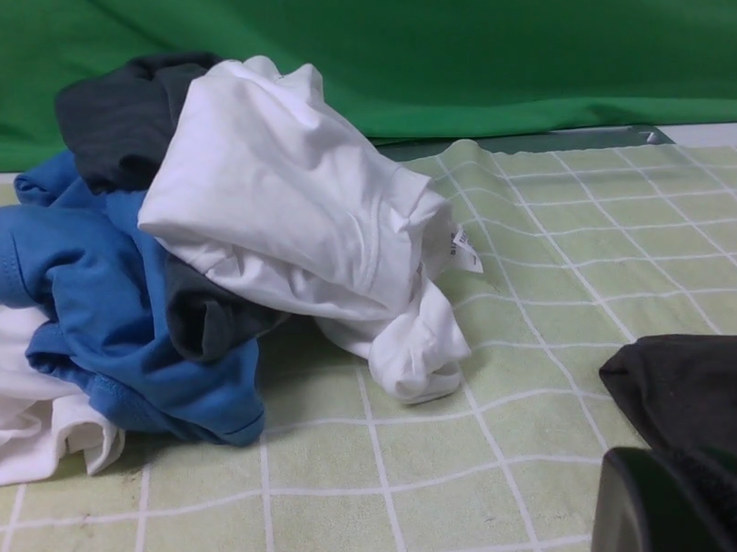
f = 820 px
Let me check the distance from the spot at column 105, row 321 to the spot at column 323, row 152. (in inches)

Approximately 5.3 in.

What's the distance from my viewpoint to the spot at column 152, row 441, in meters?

Approximately 0.345 m.

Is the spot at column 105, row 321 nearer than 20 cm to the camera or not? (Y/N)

N.

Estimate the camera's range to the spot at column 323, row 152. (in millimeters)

Approximately 398 mm.

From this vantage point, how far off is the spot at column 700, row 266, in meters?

Approximately 0.479 m.

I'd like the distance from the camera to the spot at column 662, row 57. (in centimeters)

Approximately 65.3 cm.

